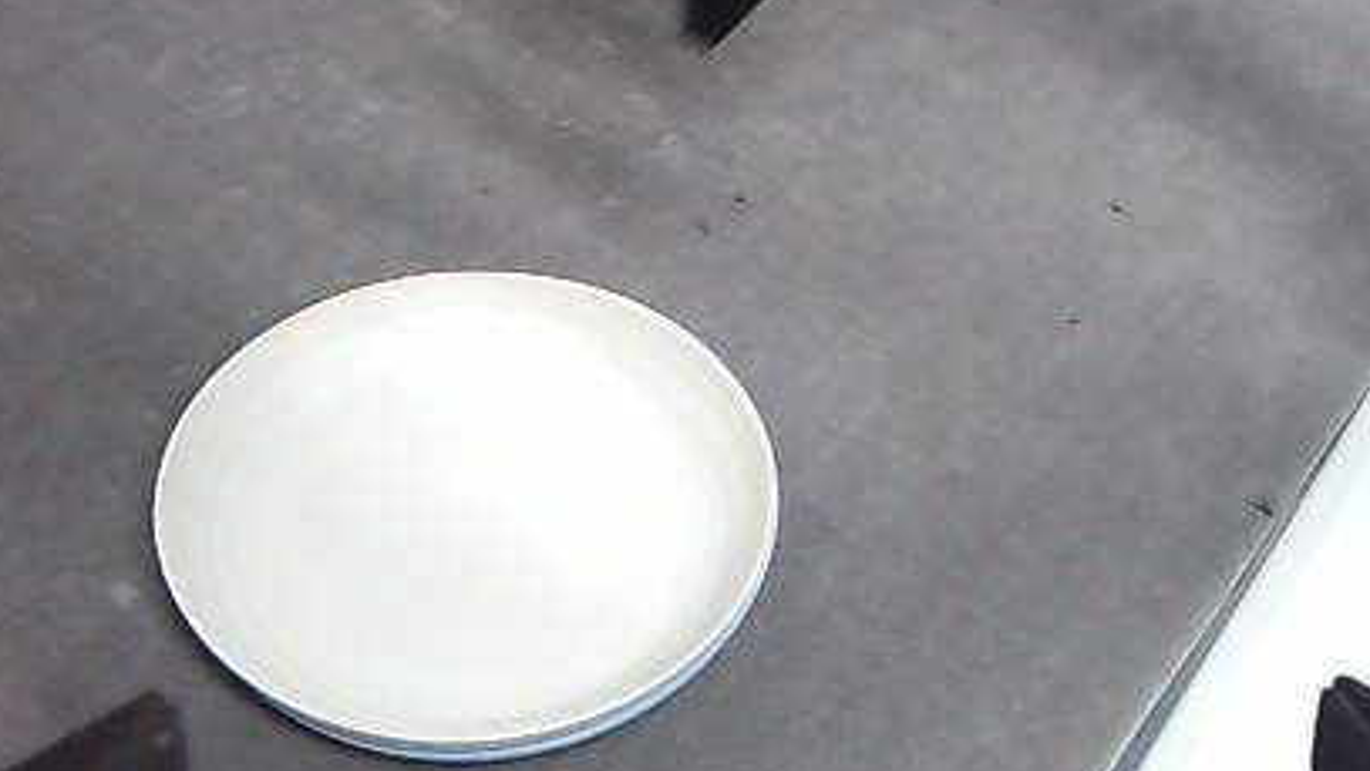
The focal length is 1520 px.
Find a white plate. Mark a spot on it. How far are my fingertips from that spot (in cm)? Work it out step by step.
Where the fingertips would meet: pixel (768, 728), depth ~ 12.3 cm
White plate: pixel (466, 510), depth ~ 53.8 cm
Forward = object depth - fingertip depth = 53.8 - 12.3 = 41.5 cm
Right of the fingertips ~ -10.3 cm
Down from the fingertips ~ 2.3 cm
Distance = sqrt(forward**2 + right**2 + down**2) = sqrt(41.5**2 + (-10.3)**2 + 2.3**2) = 42.8 cm
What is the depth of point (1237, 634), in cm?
53.7
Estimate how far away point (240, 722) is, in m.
0.487
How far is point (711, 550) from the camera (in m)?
0.530
